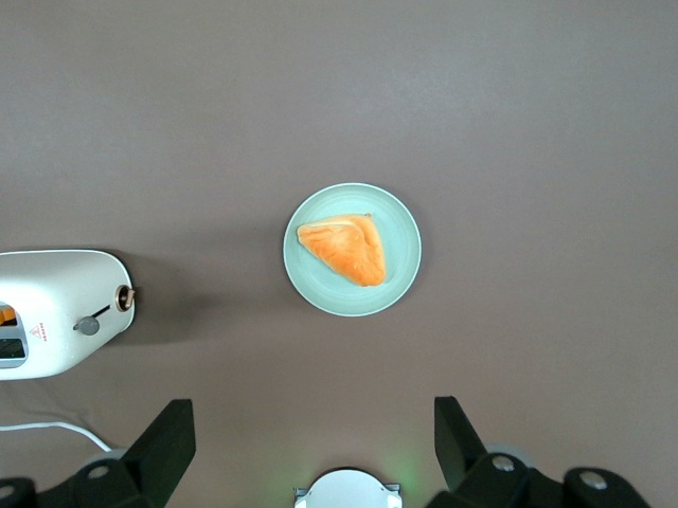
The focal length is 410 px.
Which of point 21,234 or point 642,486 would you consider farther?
point 642,486

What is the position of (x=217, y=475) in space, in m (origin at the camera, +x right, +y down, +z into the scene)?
(-0.223, 0.391, 0.716)

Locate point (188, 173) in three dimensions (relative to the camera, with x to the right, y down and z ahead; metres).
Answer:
(-0.225, -0.118, 0.589)

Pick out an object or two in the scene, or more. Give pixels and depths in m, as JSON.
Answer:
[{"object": "button", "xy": [88, 326], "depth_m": 0.491}, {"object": "toaster", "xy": [58, 307], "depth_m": 0.476}]

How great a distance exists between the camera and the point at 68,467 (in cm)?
71.6

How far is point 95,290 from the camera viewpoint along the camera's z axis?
21.18 inches

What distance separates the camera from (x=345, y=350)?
0.654m

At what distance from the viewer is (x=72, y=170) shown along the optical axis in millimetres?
589

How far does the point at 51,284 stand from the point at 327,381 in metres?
0.410

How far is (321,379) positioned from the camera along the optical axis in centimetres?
66.7

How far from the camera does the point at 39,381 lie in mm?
674

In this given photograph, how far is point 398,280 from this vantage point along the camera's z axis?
2.002ft

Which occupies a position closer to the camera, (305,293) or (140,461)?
(140,461)

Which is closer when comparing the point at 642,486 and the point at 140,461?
the point at 140,461

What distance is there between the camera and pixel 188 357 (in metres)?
0.660

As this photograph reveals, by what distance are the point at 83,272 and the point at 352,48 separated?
467 mm

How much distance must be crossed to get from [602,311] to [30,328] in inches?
31.13

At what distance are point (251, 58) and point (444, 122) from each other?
27.8cm
